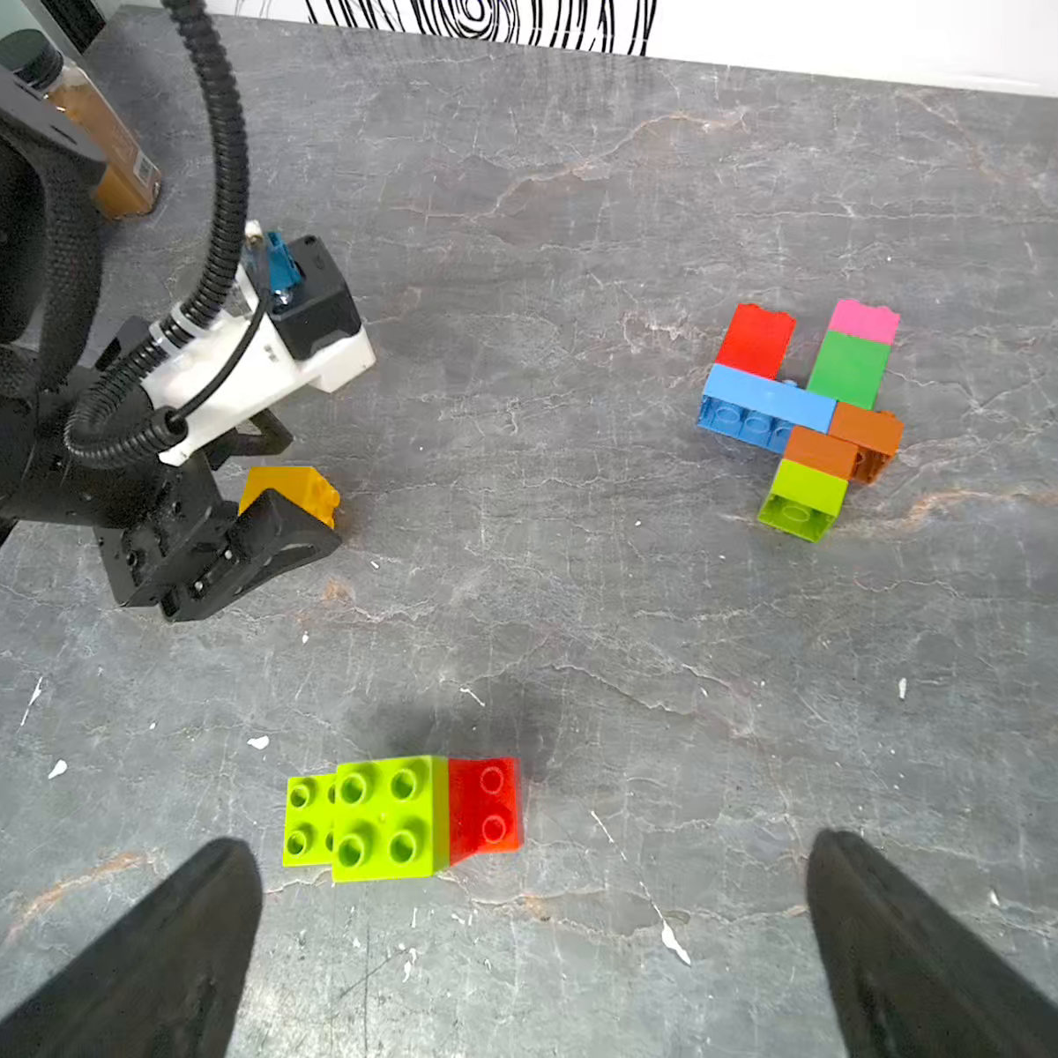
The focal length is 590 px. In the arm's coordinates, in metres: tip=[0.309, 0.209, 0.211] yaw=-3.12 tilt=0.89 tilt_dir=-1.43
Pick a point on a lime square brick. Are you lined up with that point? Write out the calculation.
Lime square brick: pixel (393, 795)
Spot straight below the gripper: (596, 830)
Error right in the image: about -0.070 m
Error up in the image: about 0.012 m
Image right, in the arm's axes = (cos(yaw), sin(yaw)) = (cos(-3.12), sin(-3.12)) = (-1.000, -0.022)
Image up, in the arm's axes = (-sin(yaw), cos(yaw)) = (0.022, -1.000)
Move = error right * image right + error up * image up = -0.070 * (-1.000, -0.022) + 0.012 * (0.022, -1.000) = (0.070, -0.010) m
Goal = tip + move = (0.309, 0.209) + (0.070, -0.010) = (0.379, 0.199) m
Distance to move = sqrt(0.070^2 + (-0.010)^2) = 0.071 m
Lined up (within 0.02 m)? 0.071 >= 0.02, so no
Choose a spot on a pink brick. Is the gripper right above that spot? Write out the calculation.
Pink brick: pixel (863, 321)
Spot straight below the gripper: (596, 830)
Error right in the image: about 0.151 m
Error up in the image: about 0.228 m
Image right, in the arm's axes = (cos(yaw), sin(yaw)) = (cos(-3.12), sin(-3.12)) = (-1.000, -0.022)
Image up, in the arm's axes = (-sin(yaw), cos(yaw)) = (0.022, -1.000)
Move = error right * image right + error up * image up = 0.151 * (-1.000, -0.022) + 0.228 * (0.022, -1.000) = (-0.146, -0.231) m
Goal = tip + move = (0.309, 0.209) + (-0.146, -0.231) = (0.163, -0.022) m
Distance to move = sqrt((-0.146)^2 + (-0.231)^2) = 0.273 m
Lined up (within 0.02 m)? 0.273 >= 0.02, so no
